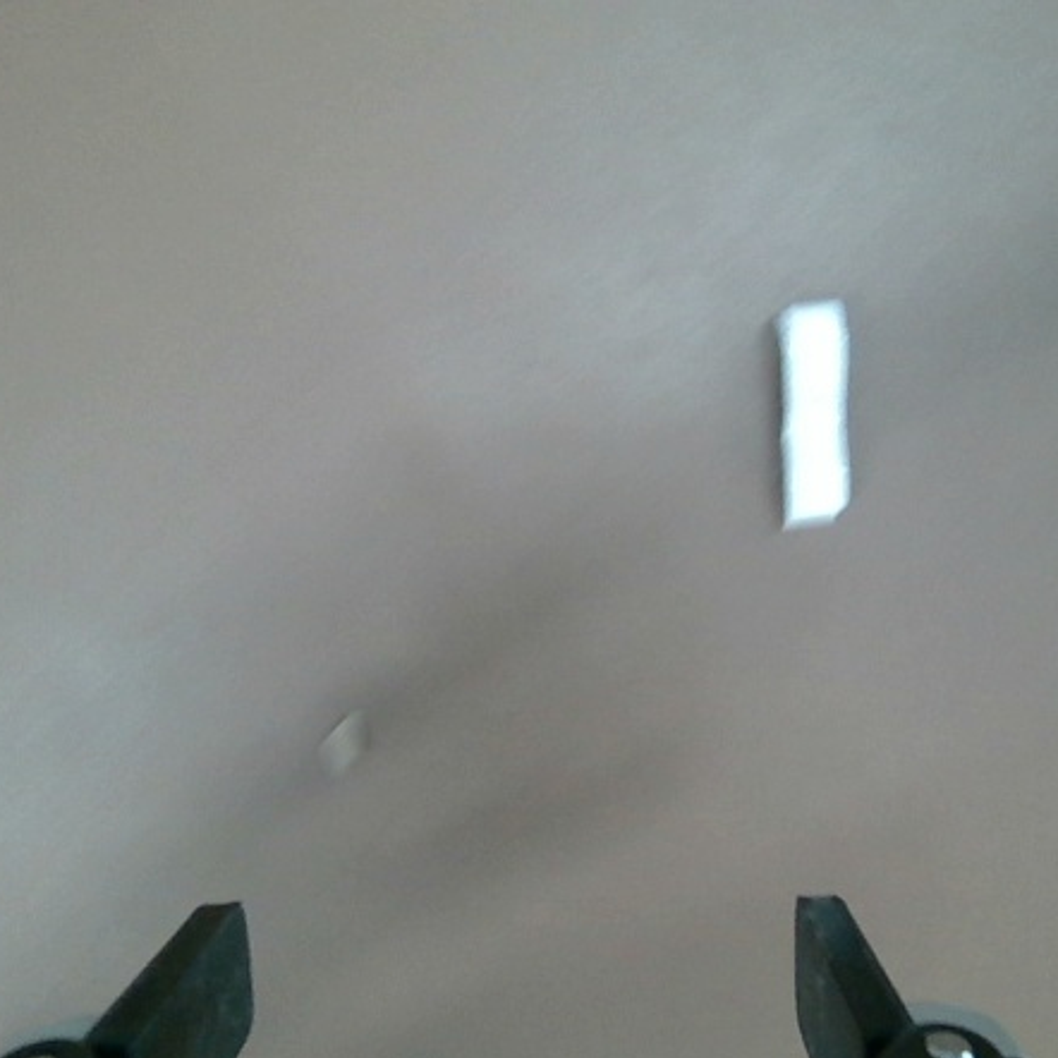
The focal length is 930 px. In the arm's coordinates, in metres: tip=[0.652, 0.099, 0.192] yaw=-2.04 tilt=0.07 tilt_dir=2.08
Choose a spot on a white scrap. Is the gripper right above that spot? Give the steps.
White scrap: at (815, 341)
Where the gripper would land: (570, 652)
Error right in the picture ~ 0.088 m
Error up in the picture ~ 0.112 m
Picture right, in the arm's axes = (cos(yaw), sin(yaw)) = (cos(-2.04), sin(-2.04)) = (-0.452, -0.892)
Picture up, in the arm's axes = (-sin(yaw), cos(yaw)) = (0.892, -0.452)
Move = error right * picture right + error up * picture up = 0.088 * (-0.452, -0.892) + 0.112 * (0.892, -0.452) = (0.060, -0.129) m
Target = tip + move = (0.652, 0.099) + (0.060, -0.129) = (0.712, -0.030) m
Length of the move = sqrt(0.060**2 + (-0.129)**2) = 0.142 m
Lined up (within 0.02 m)? 0.142 >= 0.02, so no
